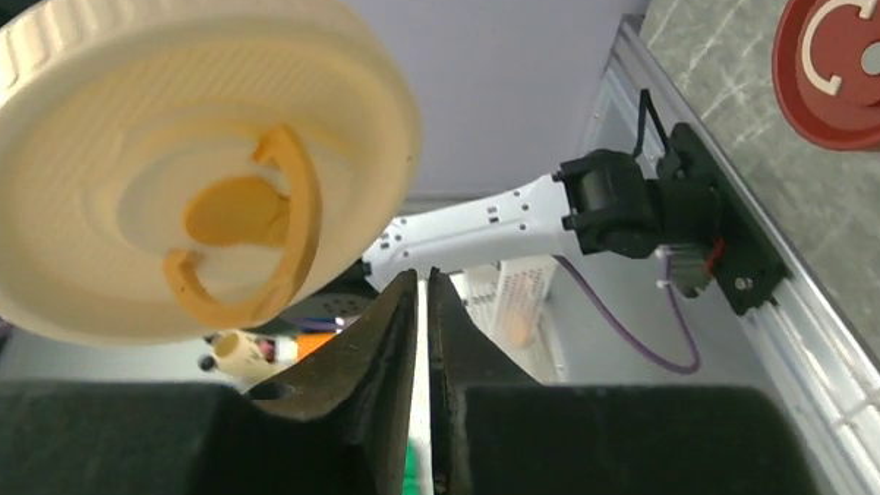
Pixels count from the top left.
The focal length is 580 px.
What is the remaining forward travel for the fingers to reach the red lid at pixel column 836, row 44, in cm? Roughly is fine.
20 cm
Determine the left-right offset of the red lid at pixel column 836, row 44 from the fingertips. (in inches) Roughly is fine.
9 in to the right
